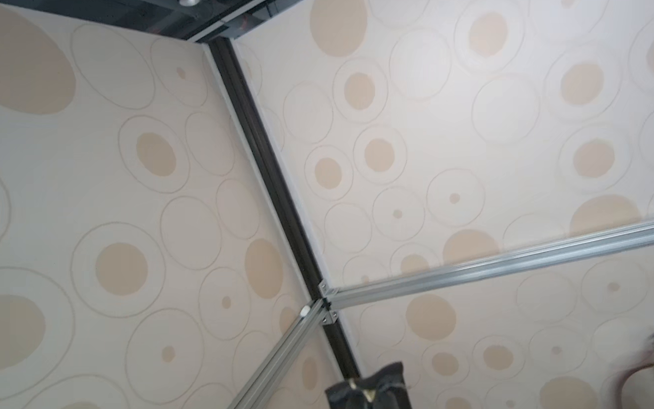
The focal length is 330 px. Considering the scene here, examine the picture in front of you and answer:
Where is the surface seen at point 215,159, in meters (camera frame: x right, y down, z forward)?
(-0.185, -0.070, 0.605)

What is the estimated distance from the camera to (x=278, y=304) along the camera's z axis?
0.641m

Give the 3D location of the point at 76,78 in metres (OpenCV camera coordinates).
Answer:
(-0.289, -0.137, 0.442)

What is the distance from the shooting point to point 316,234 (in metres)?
0.723

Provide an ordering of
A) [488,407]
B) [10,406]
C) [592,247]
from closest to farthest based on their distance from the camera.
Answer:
[10,406] → [592,247] → [488,407]

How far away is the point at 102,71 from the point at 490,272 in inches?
25.57

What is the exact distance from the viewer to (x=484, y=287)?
61.3cm

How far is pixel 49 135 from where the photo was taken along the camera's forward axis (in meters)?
0.400

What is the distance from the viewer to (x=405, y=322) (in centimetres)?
69.9

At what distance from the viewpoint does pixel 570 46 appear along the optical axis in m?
0.461

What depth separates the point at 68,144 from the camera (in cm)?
41.3

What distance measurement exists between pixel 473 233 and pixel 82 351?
1.879 ft

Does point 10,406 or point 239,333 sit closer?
point 10,406

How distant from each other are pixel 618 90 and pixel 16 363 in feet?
2.532

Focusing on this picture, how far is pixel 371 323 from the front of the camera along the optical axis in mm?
731

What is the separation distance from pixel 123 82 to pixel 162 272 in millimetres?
244

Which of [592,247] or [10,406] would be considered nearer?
[10,406]

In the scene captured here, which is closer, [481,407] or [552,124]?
[552,124]

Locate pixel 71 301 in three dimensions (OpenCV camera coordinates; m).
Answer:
(-0.254, 0.093, 0.372)

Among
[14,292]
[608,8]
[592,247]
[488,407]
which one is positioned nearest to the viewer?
[14,292]

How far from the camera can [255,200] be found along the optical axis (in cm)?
66.7

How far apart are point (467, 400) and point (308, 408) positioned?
357mm

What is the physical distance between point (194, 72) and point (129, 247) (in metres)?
0.318
